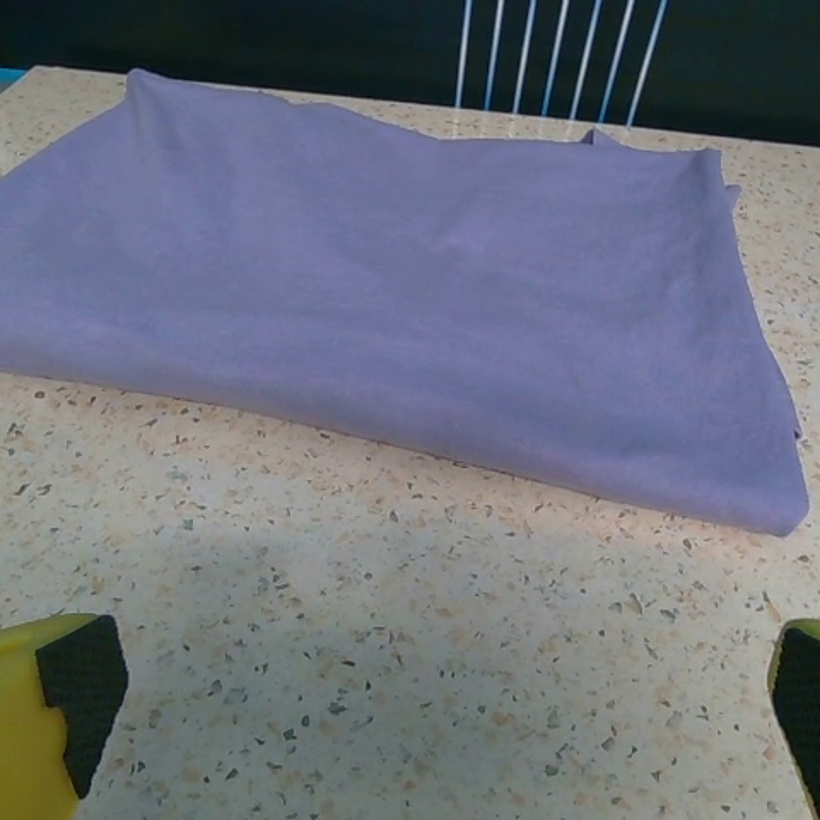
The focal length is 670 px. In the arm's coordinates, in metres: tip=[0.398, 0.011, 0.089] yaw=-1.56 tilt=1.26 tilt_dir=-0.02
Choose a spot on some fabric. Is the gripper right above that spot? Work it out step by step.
Fabric: at (513, 306)
Spot straight below the gripper: (407, 805)
Gap right in the picture ≈ 0.031 m
Gap up in the picture ≈ 0.161 m
Picture right, in the arm's axes = (cos(yaw), sin(yaw)) = (cos(-1.56), sin(-1.56)) = (0.011, -1.000)
Picture up, in the arm's axes = (-sin(yaw), cos(yaw)) = (1.000, 0.011)
Move = gap right × picture right + gap up × picture up = 0.031 × (0.011, -1.000) + 0.161 × (1.000, 0.011) = (0.161, -0.029) m
New position = tip + move = (0.398, 0.011) + (0.161, -0.029) = (0.559, -0.018) m
Length of the move = √(0.161² + (-0.029)²) = 0.164 m
Lined up (within 0.02 m)? 0.164 ≥ 0.02, so no
